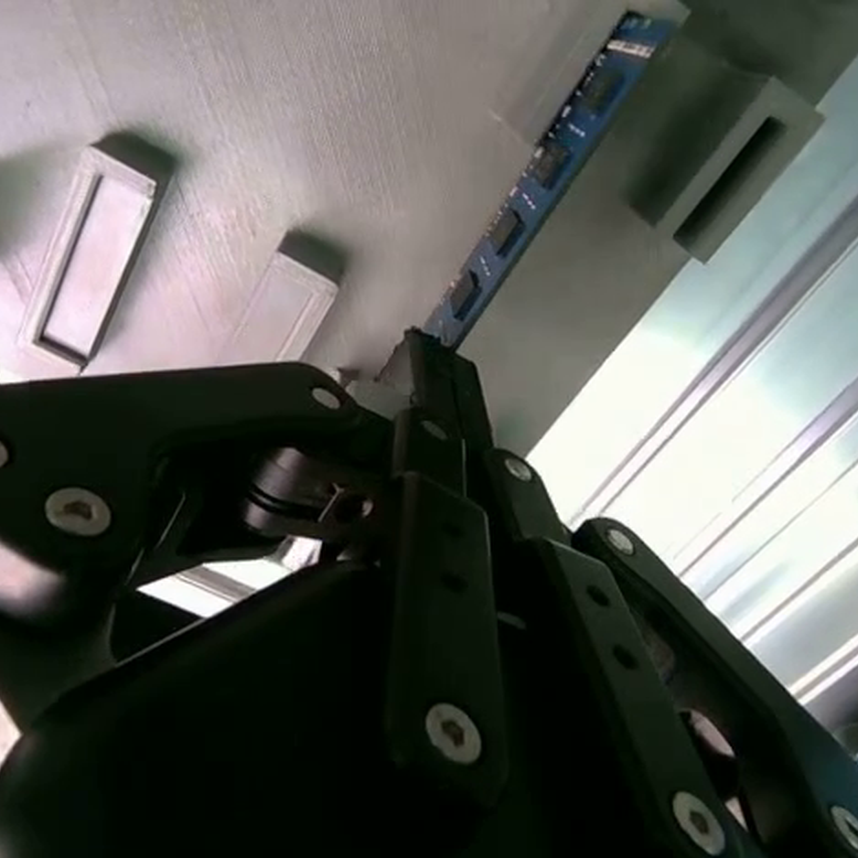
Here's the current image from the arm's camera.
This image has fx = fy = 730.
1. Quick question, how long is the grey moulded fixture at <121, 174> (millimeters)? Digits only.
59
